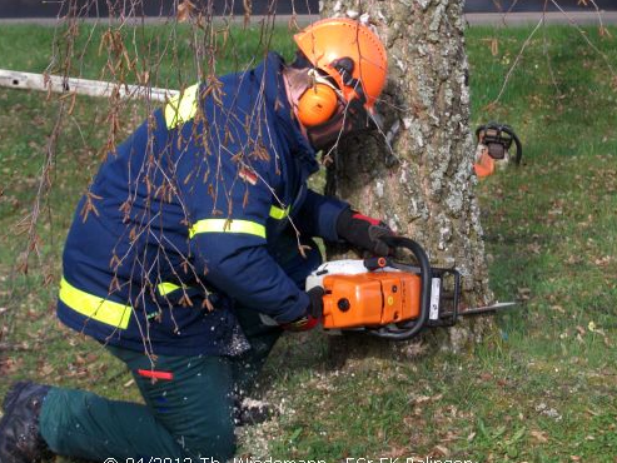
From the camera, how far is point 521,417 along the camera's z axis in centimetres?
459

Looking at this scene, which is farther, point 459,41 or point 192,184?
point 459,41

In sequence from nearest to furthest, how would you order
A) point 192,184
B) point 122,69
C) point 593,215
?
point 122,69 → point 192,184 → point 593,215

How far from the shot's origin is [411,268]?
15.9 feet

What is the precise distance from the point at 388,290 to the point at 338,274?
0.90 ft

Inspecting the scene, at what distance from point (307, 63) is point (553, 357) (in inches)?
70.1

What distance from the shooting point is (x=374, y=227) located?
4842mm

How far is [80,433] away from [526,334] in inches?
85.0

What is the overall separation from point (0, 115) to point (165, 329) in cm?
710

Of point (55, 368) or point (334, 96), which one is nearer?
point (334, 96)

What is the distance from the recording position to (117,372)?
18.9 feet

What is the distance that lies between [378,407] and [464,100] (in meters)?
1.41

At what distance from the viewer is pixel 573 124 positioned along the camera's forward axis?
403 inches

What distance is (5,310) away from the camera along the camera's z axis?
6243 mm

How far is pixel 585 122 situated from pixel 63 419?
6.87m

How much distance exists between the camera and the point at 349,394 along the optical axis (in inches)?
193

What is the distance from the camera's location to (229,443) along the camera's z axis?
15.1ft

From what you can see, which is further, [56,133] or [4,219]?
[4,219]

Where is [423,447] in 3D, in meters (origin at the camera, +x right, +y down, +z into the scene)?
(0.46, 0.86, 4.50)

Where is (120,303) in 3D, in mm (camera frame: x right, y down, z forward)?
(-745, 286, 4468)

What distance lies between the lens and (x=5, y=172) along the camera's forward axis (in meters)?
9.88

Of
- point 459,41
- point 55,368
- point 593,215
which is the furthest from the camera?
point 593,215

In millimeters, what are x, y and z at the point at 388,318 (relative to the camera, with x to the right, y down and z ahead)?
(329, 357, 4649)
